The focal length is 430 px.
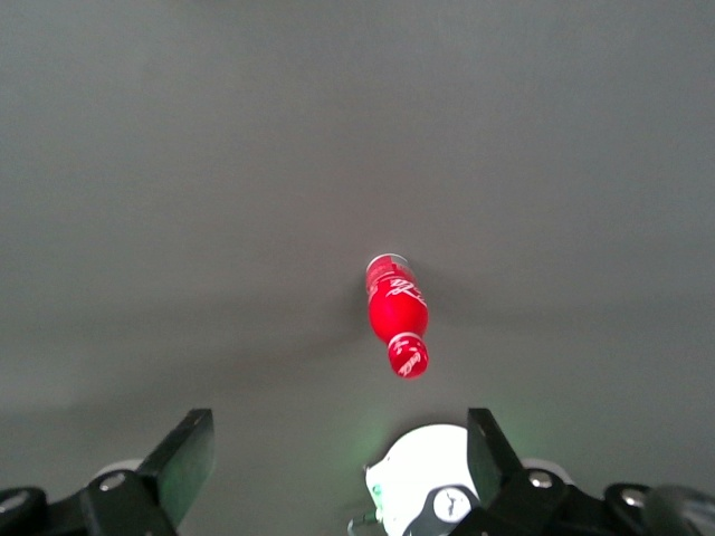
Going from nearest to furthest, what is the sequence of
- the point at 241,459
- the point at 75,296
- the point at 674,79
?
the point at 674,79, the point at 75,296, the point at 241,459

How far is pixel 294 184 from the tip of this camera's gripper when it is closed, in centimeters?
33.4

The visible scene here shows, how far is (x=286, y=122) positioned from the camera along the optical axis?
1.415ft

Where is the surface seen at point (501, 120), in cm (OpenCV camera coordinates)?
(14.2, -15.3, 44.0)

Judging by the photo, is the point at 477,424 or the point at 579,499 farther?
the point at 477,424

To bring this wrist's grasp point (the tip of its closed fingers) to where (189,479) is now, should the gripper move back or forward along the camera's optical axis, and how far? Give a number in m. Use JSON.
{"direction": "back", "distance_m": 0.034}

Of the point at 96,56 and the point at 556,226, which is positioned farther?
the point at 556,226

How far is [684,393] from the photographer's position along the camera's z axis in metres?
0.561

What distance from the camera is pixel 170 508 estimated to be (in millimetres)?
111

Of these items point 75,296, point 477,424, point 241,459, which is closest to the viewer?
point 477,424

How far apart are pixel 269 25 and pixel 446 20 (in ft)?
0.550

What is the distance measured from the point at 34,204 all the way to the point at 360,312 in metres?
0.365

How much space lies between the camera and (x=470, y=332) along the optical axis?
51.7 centimetres

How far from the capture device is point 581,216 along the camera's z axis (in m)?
0.477

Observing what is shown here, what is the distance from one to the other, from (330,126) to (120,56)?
0.209m

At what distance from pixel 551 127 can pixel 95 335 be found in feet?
1.826

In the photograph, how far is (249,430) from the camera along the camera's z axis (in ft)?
1.800

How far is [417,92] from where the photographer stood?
16.85 inches

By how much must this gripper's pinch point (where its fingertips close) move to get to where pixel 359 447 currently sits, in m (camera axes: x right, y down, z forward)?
(0.005, 0.182, 0.410)

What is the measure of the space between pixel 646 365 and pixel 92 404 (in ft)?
2.290

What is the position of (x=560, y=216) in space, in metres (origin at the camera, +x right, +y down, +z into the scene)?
(0.219, -0.058, 0.476)

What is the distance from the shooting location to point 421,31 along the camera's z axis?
411mm

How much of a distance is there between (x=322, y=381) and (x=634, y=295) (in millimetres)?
390

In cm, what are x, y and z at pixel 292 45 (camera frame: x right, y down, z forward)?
(-6.7, -21.4, 40.9)

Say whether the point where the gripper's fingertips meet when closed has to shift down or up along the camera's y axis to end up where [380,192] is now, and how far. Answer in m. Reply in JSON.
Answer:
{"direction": "up", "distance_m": 0.134}

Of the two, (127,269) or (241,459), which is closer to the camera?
(127,269)

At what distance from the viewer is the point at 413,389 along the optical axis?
0.540m
